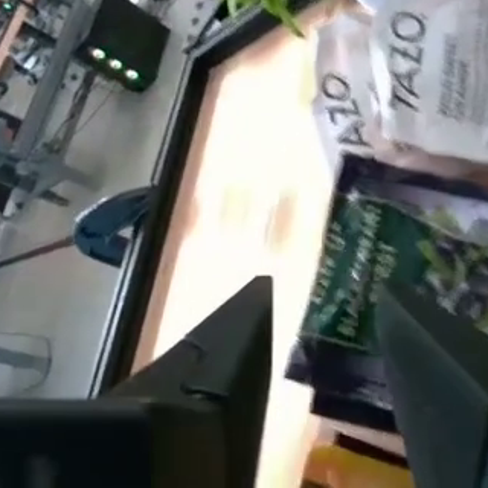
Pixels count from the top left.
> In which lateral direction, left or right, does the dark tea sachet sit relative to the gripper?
Looks like right.
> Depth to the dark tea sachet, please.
It's about 13.5 centimetres away.
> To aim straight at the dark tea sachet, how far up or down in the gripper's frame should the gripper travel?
Moving 0.2 centimetres up aligns it.
